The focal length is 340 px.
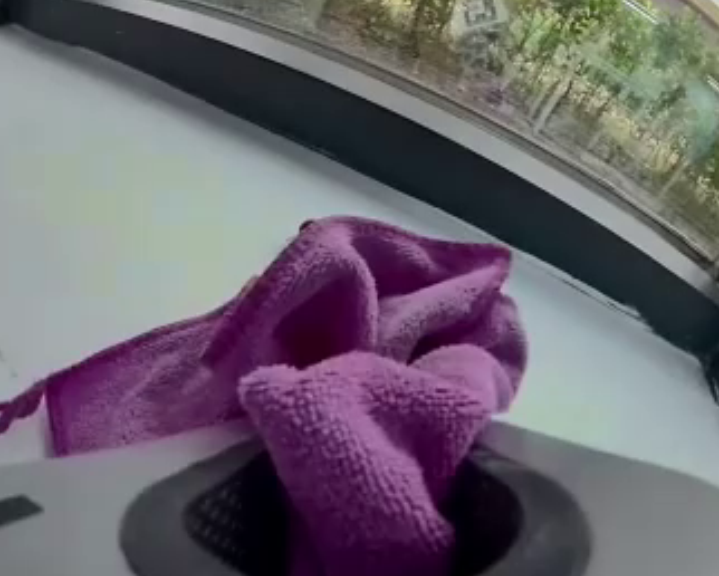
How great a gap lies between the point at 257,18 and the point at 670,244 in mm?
433

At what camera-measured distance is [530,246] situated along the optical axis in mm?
217

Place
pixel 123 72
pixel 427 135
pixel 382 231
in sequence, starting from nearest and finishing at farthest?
pixel 382 231, pixel 427 135, pixel 123 72

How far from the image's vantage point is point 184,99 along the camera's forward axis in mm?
225

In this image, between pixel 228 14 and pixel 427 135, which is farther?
pixel 228 14

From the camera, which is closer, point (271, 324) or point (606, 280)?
point (271, 324)

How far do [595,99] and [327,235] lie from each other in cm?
27.0

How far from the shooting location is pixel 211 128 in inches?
8.43

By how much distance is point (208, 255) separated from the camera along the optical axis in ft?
0.516

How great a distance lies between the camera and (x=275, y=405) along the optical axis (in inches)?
2.65

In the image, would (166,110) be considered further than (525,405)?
Yes

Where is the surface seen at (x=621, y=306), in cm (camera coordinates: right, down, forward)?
(19.7, 2.0, 21.8)

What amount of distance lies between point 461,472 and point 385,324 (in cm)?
4.4

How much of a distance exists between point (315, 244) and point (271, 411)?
0.160 ft

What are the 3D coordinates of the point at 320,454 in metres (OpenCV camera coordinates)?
(-0.007, 0.032, 0.063)

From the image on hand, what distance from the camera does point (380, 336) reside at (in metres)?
0.098

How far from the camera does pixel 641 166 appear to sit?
0.742 feet

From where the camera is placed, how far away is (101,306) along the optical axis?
0.422ft

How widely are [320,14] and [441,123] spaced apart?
0.551 feet

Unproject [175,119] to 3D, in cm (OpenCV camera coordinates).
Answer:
(-13.7, -11.9, 20.9)

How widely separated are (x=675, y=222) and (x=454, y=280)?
0.291 m

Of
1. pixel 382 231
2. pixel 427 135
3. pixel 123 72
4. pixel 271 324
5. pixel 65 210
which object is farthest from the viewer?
pixel 123 72

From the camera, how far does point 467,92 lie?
24.4 centimetres
